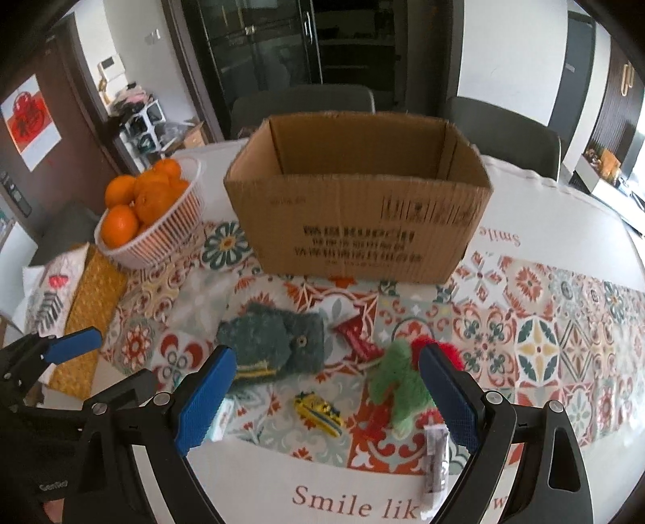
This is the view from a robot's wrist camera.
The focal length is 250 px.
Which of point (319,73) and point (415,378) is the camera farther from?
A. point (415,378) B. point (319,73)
B
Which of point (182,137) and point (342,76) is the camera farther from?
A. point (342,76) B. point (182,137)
A
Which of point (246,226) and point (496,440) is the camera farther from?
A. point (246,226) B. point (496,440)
A
